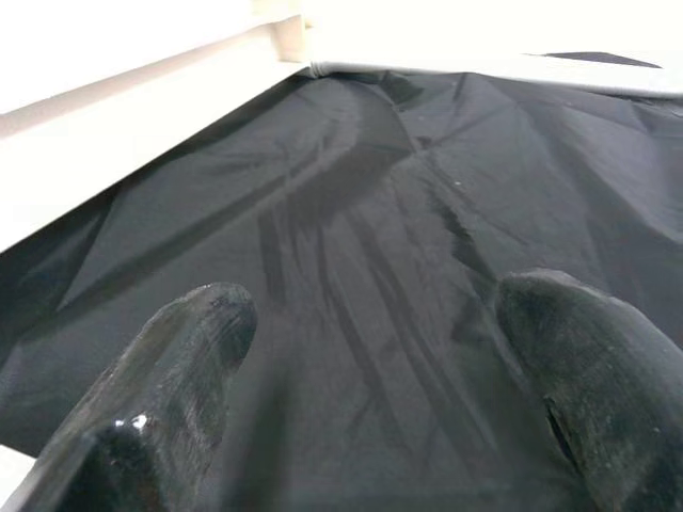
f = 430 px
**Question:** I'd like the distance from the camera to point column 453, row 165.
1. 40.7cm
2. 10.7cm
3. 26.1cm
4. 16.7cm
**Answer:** 3

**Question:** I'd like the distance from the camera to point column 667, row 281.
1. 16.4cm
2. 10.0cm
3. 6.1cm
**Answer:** 1

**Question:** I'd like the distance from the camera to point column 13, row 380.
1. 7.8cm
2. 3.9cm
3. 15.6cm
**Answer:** 3

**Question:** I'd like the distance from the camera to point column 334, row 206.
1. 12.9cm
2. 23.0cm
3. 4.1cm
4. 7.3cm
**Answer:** 2

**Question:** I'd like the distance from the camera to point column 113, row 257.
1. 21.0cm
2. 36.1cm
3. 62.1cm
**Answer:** 1

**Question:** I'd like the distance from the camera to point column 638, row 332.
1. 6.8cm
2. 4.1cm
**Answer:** 1

